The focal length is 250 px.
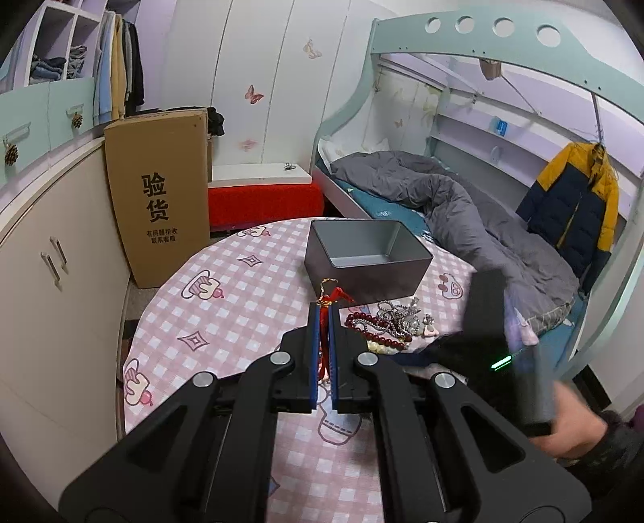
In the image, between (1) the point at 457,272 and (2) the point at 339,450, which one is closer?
(2) the point at 339,450

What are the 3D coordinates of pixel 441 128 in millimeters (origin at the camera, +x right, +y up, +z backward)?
(1091, 1109, -1938)

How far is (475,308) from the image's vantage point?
10.6cm

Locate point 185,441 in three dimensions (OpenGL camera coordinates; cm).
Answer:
(-3.2, -4.5, -3.8)

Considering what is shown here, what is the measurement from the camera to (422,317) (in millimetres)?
298

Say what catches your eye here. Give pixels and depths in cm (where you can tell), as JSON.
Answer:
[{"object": "red string bracelet", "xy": [323, 310]}, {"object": "cardboard box", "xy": [156, 200], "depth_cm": 84.2}, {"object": "pink checked table", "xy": [226, 306], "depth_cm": 25.9}, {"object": "open grey metal box", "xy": [364, 260]}, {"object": "grey quilt", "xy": [451, 200], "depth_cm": 105.7}]

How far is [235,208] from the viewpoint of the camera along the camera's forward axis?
4.541 ft

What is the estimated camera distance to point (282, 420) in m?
0.170

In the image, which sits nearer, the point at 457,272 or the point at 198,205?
the point at 457,272

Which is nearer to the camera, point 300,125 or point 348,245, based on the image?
point 348,245

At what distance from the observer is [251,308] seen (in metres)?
0.266

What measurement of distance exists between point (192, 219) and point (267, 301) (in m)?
0.884

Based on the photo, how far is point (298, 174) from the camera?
153.9 centimetres

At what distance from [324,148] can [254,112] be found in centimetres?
54.3

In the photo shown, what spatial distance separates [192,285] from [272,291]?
100mm

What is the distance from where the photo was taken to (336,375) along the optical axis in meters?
0.075

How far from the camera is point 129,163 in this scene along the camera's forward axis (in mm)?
698

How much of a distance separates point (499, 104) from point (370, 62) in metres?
1.089
